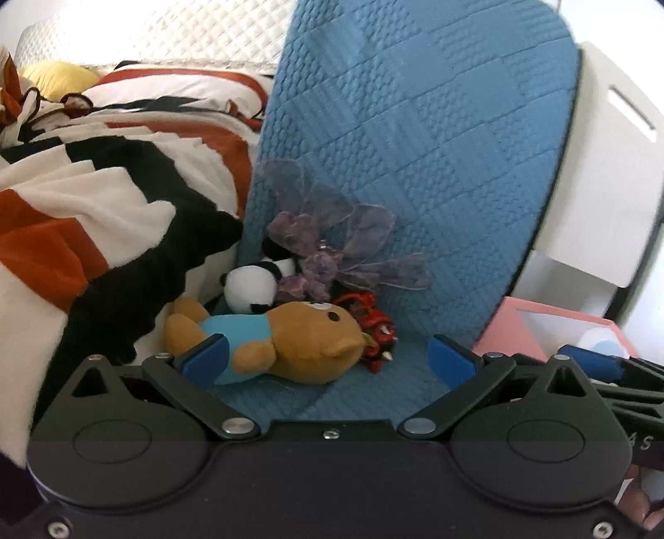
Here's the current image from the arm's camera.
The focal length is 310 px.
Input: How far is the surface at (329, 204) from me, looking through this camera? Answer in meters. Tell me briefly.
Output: Its depth is about 0.371 m.
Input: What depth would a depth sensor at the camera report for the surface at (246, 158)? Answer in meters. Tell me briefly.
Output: Estimated at 0.509 m.
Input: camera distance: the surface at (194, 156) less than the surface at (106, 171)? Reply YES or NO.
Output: NO
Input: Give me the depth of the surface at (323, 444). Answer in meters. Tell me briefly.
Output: The camera is 0.054 m from the surface at (323, 444).
